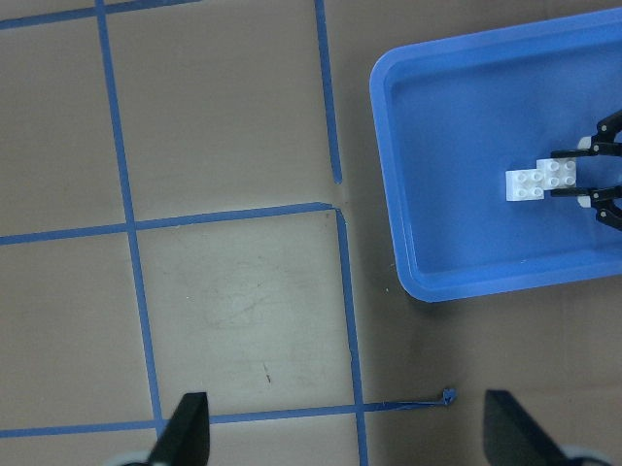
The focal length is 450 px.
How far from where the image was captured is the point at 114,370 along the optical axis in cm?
53.7

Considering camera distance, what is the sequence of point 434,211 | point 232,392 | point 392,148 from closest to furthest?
point 392,148 < point 434,211 < point 232,392

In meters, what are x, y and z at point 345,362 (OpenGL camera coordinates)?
(0.037, -0.148, -0.521)

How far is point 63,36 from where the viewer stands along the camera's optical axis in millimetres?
502

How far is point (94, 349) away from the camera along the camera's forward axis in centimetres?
53.5

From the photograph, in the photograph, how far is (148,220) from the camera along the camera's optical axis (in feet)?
1.697

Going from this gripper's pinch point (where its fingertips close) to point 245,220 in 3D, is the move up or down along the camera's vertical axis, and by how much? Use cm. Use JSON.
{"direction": "up", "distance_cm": 7.3}

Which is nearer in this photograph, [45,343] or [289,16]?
[289,16]

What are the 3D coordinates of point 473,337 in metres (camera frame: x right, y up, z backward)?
(0.182, -0.116, -0.511)

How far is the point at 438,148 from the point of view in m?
0.491

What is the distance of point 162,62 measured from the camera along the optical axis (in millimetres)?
499

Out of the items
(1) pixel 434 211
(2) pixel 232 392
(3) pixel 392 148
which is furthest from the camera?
(2) pixel 232 392

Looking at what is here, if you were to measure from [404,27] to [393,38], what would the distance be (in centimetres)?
1.6

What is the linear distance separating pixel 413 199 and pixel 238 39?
260 millimetres

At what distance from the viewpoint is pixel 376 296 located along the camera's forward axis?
0.512 m

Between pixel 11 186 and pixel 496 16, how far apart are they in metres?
0.574

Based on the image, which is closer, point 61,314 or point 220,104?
point 220,104

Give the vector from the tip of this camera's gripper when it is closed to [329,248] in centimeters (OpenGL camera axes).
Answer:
(0.6, 4.3, -34.9)

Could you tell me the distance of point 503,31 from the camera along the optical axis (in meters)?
0.442

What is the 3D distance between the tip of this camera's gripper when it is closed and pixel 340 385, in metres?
0.383

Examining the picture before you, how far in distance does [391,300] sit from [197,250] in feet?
0.748

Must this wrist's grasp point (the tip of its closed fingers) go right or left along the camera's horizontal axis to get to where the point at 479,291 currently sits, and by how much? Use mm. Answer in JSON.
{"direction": "right", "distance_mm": 162}

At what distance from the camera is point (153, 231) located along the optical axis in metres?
0.518

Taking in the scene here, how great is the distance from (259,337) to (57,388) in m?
0.255

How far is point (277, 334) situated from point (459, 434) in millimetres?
241

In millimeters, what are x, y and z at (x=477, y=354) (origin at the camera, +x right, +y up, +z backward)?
(187, -137, -512)
